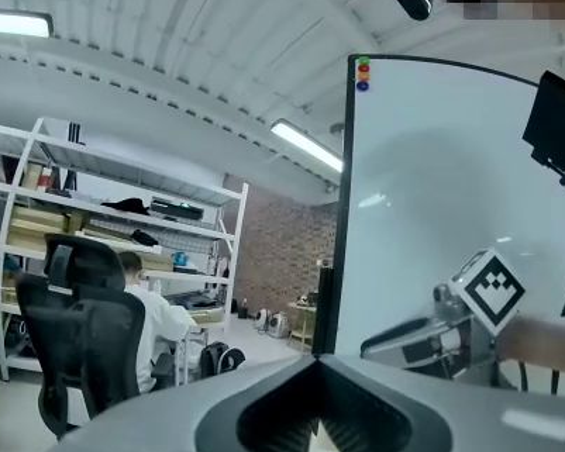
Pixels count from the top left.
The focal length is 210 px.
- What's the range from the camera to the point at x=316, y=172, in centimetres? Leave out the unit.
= 327.4
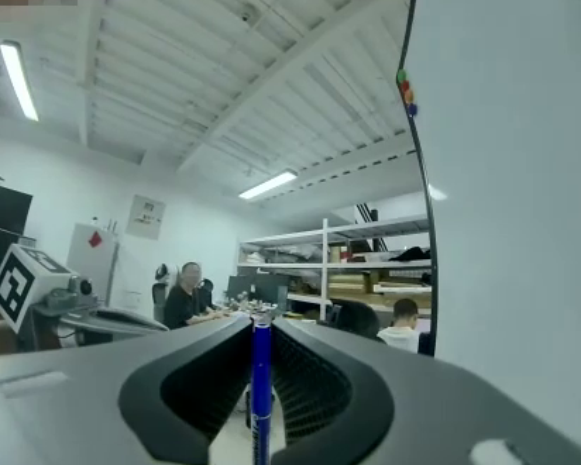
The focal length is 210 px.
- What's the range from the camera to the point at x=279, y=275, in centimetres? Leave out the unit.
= 239.0
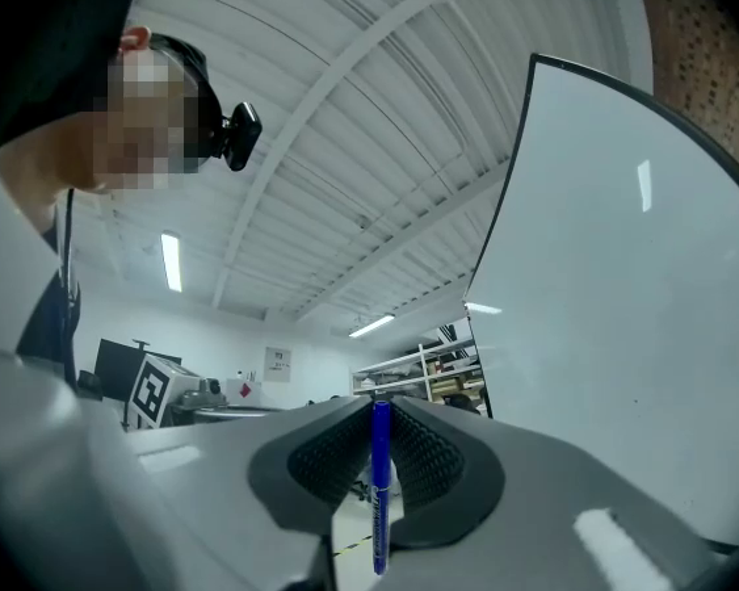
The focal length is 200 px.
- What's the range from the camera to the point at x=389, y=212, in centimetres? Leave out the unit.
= 191.0
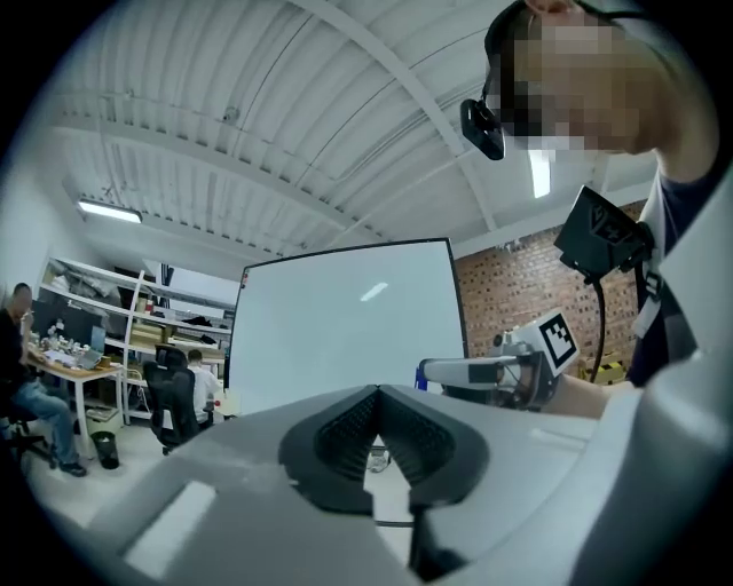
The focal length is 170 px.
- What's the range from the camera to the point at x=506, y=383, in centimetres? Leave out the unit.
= 14.9
